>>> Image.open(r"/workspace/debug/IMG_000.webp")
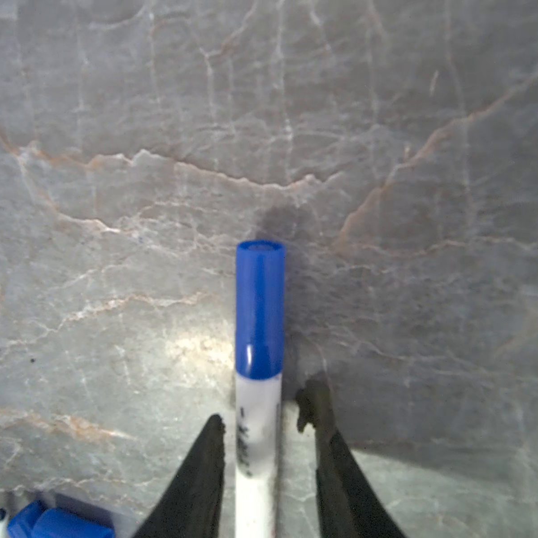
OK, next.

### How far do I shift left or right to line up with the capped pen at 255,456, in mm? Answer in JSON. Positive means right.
{"right_mm": -3}

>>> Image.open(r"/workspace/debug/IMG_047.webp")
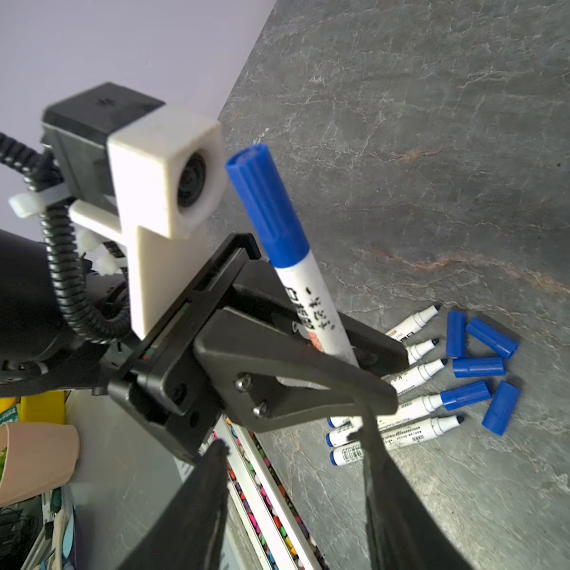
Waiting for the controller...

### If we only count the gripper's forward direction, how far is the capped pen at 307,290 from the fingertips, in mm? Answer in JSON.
{"value_mm": 32}

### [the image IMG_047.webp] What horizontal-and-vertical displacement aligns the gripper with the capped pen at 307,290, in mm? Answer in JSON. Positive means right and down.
{"right_mm": 6, "down_mm": -34}

